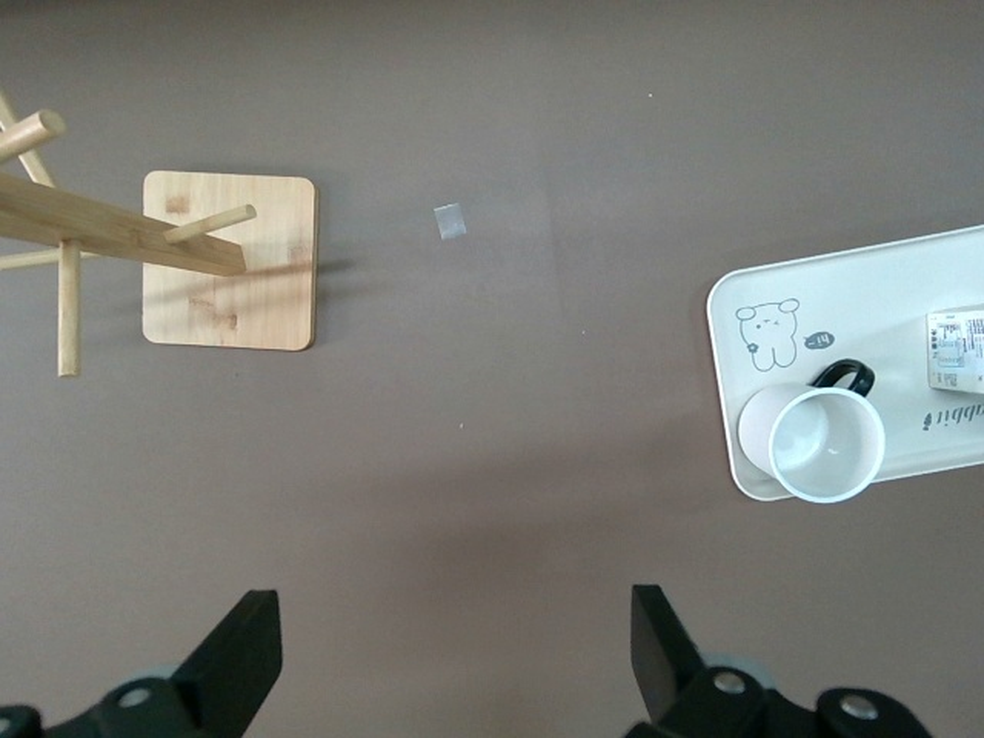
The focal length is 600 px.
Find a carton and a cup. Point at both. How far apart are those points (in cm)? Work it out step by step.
Carton: at (957, 349), depth ≈ 52.7 cm
Cup: at (826, 443), depth ≈ 56.9 cm
Difference in the image plane ≈ 12.9 cm
Depth difference = 56.9 − 52.7 = 4.2 cm
Total distance = √(difference in the image plane² + depth difference²) = √(12.9² + 4.2²) = 13.6 cm
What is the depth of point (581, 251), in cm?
55.7
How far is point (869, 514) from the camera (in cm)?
57.4
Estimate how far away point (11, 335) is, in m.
0.573
